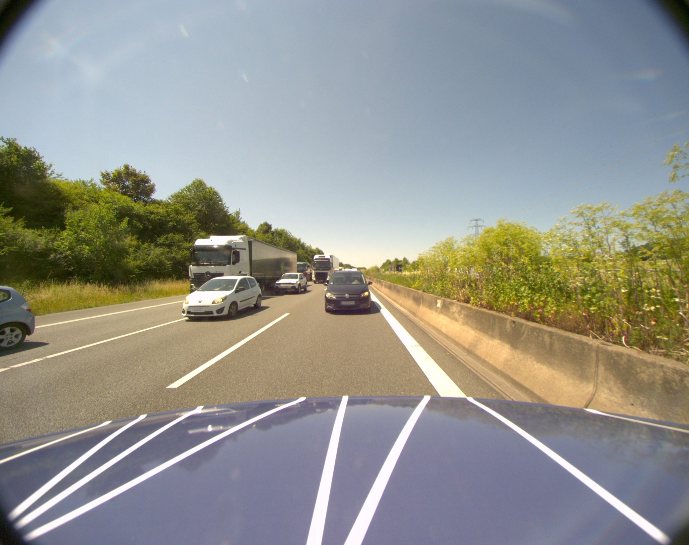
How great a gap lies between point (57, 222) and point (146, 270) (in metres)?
6.32

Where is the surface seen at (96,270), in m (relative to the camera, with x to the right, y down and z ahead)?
(-17.13, -0.34, 16.63)

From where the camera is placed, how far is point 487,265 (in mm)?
5059

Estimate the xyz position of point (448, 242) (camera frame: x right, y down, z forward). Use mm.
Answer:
(3226, -1025, 7641)

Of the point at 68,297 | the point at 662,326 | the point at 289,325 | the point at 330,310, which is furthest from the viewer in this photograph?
the point at 68,297

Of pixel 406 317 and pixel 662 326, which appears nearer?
pixel 662 326

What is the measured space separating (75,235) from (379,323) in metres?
20.6

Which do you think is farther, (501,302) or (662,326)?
(501,302)

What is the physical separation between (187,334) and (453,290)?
7533 millimetres

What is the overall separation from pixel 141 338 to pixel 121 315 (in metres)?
5.41

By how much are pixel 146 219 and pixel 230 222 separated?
1453 centimetres

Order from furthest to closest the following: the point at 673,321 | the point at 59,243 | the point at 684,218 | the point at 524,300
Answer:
the point at 59,243 → the point at 524,300 → the point at 673,321 → the point at 684,218

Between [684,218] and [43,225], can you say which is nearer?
[684,218]

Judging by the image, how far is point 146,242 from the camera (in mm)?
22231

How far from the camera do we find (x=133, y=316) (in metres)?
10.0

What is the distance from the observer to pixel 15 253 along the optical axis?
44.8 ft

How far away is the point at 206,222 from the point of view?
35694 mm

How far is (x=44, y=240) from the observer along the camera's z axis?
1516 cm

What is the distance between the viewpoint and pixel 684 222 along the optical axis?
205 centimetres

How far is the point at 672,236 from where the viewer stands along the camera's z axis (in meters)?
1.94

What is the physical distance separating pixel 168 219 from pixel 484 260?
103ft

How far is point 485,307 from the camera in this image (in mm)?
4241

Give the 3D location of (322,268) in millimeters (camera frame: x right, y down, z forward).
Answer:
(-3107, -950, 32027)
